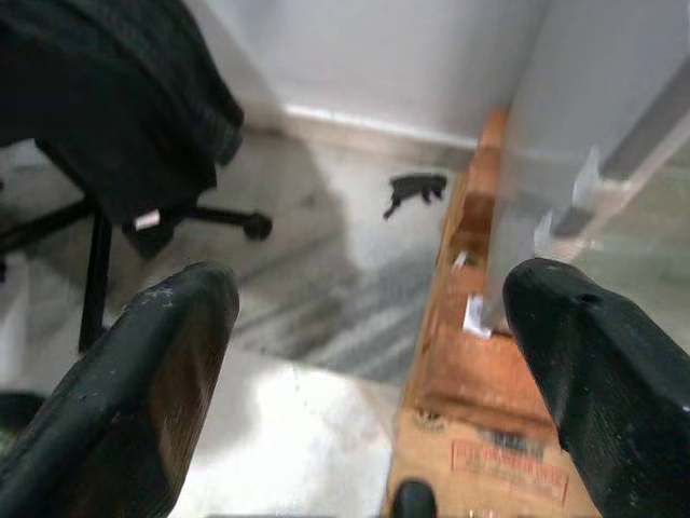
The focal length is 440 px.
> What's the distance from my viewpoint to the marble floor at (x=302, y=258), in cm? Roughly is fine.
Approx. 86 cm.
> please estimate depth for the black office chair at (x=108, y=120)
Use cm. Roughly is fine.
Approx. 41 cm.
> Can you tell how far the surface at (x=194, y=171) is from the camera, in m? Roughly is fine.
Approx. 0.50 m.
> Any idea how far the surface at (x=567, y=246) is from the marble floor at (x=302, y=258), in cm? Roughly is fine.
Approx. 58 cm.
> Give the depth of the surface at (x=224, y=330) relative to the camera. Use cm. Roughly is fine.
Approx. 9 cm.
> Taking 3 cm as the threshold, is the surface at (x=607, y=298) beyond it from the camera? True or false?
True.
